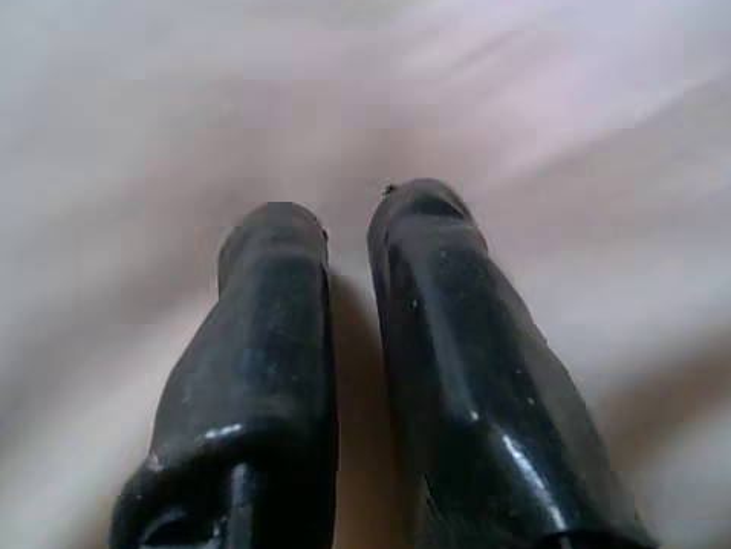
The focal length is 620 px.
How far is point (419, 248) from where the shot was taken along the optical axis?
73mm

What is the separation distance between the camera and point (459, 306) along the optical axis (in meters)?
0.063

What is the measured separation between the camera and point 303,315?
0.062 metres

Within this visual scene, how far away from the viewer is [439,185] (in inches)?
3.89

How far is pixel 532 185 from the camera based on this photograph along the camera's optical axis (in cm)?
10.7

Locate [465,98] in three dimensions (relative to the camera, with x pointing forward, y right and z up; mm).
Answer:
(118, 19, 33)

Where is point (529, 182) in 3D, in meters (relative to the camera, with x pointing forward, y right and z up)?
(0.108, 0.028, 0.016)

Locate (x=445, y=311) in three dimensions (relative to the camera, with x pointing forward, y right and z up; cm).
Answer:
(6.3, 0.8, -0.4)

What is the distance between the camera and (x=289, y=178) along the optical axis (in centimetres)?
11.2

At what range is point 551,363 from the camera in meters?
0.062

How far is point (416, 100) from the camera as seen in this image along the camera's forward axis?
0.119m

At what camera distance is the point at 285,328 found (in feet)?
0.198
